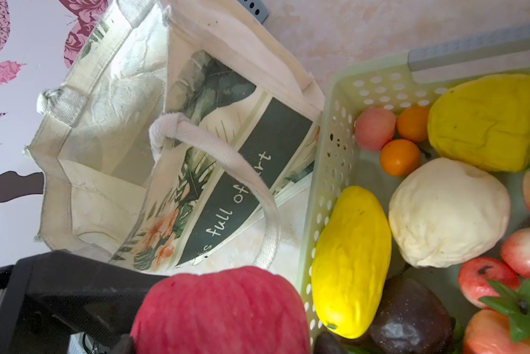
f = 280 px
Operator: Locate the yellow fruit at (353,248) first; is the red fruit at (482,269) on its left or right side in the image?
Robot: Right
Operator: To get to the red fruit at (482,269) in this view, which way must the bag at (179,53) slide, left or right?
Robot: Right
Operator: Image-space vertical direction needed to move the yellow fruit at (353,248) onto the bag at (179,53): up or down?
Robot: Up
